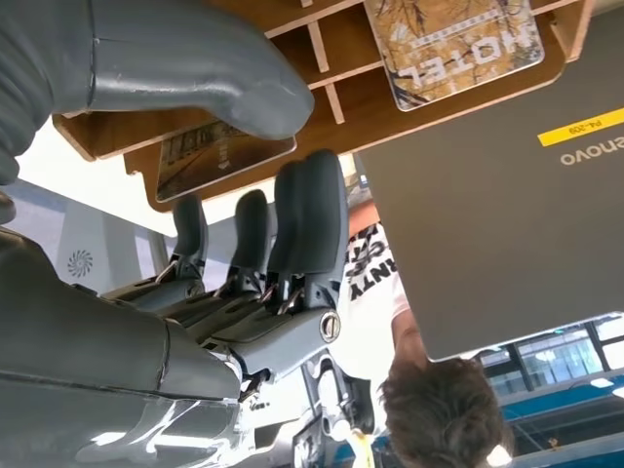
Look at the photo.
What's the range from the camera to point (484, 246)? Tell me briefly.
From the lens, point (484, 246) is about 30.4 cm away.
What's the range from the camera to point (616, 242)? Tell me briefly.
From the lens, point (616, 242) is about 27.8 cm away.
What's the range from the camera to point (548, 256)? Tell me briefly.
From the lens, point (548, 256) is about 28.7 cm away.
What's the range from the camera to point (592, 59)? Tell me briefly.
From the lens, point (592, 59) is about 34.0 cm away.
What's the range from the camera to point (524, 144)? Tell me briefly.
From the lens, point (524, 144) is about 32.7 cm away.
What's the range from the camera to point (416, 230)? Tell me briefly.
From the lens, point (416, 230) is about 32.7 cm away.
